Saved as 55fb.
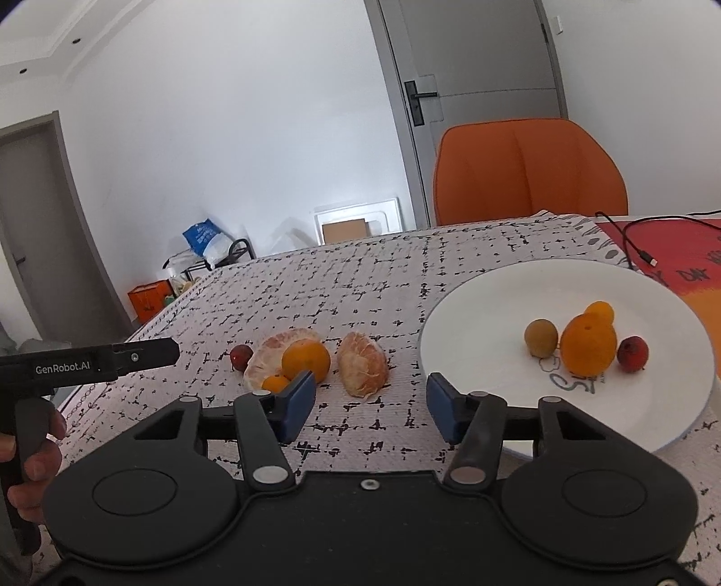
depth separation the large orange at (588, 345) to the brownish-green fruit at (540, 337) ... 0.04 metres
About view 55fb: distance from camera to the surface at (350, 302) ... 0.36 metres
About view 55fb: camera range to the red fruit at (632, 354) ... 0.17 metres
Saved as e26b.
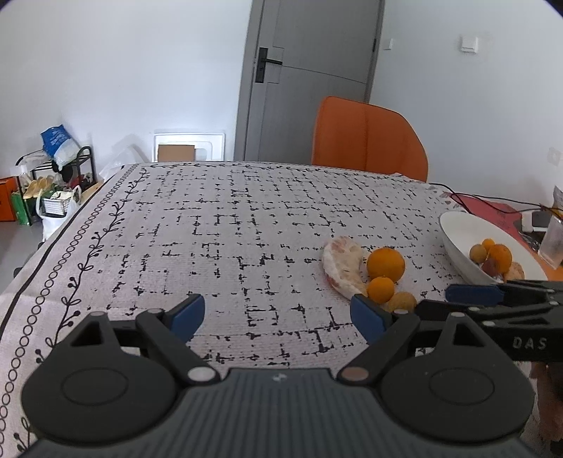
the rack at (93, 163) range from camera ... 1.43 metres
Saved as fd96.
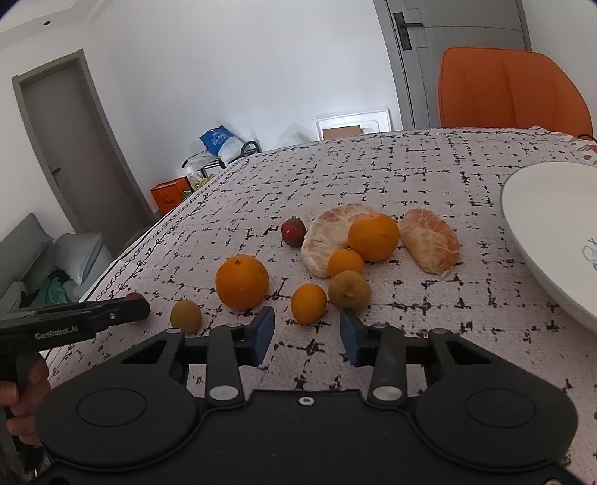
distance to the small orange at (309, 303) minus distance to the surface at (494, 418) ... 0.13 metres
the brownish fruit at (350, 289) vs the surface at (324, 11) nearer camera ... The brownish fruit at (350, 289)
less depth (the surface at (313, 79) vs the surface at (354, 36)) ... The surface at (354, 36)
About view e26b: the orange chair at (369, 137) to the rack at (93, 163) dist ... 1.72 metres
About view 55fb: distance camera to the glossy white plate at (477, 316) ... 0.25 metres
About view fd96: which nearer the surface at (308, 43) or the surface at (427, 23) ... The surface at (427, 23)
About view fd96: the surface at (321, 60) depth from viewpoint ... 1.40 metres
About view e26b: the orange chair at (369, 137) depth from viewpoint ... 0.81 metres
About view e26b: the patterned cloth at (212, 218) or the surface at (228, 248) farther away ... The patterned cloth at (212, 218)
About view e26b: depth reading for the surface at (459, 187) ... 0.95 metres
